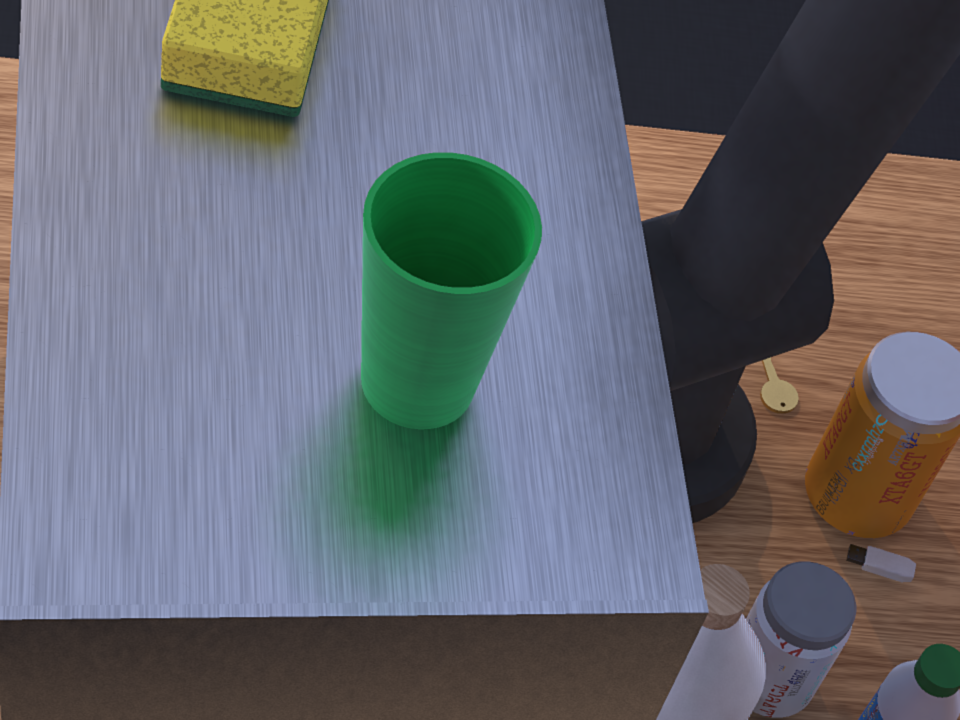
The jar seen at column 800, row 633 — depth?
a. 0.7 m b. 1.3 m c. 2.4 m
b
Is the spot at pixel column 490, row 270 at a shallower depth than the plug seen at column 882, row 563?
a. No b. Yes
b
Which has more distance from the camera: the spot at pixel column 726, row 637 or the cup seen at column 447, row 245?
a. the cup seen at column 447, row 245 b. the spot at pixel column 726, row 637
b
